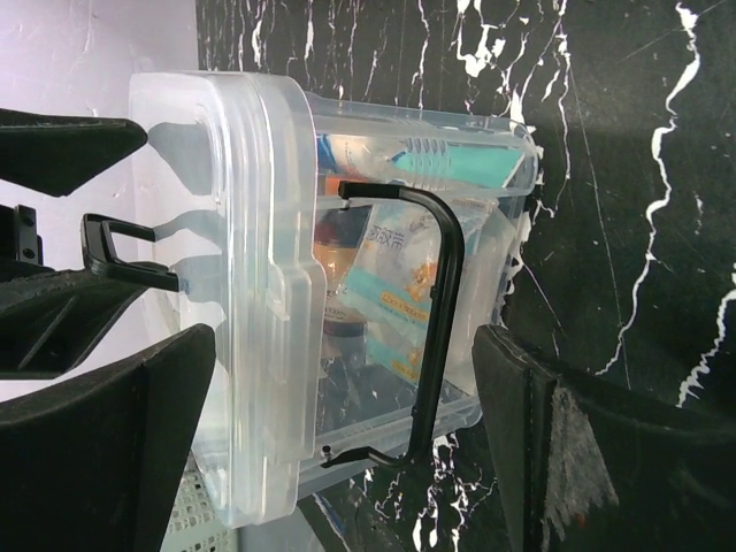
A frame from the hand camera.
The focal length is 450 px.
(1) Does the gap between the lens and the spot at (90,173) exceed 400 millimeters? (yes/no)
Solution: no
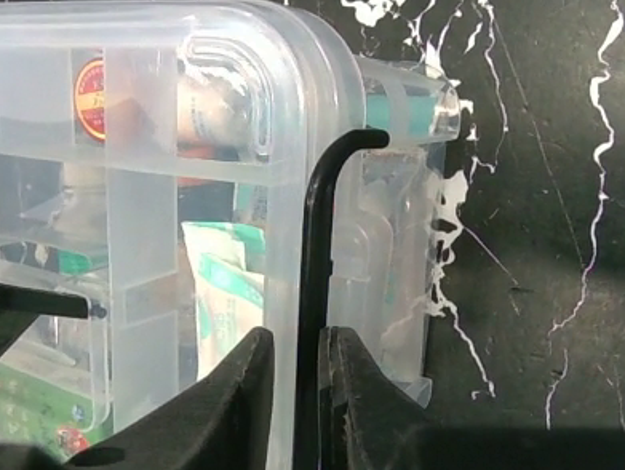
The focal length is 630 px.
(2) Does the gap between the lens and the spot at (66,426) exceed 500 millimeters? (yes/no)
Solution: no
